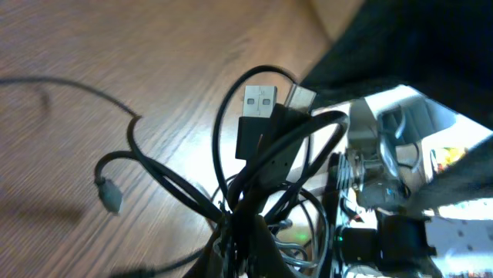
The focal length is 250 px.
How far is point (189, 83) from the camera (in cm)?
29.5
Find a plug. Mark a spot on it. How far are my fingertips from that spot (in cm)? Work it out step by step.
Where the fingertips would meet: pixel (244, 228), depth ≈ 9.5 cm
Plug: pixel (110, 194), depth ≈ 20.7 cm
Forward = object depth - fingertip depth = 20.7 - 9.5 = 11.2 cm
Right of the fingertips ≈ -11.3 cm
Down from the fingertips ≈ 1.2 cm
Straight-line distance = √(forward² + right² + down²) = √(11.2² + (-11.3)² + 1.2²) = 16.0 cm
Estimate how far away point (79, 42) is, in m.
0.21
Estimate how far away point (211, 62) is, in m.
0.33
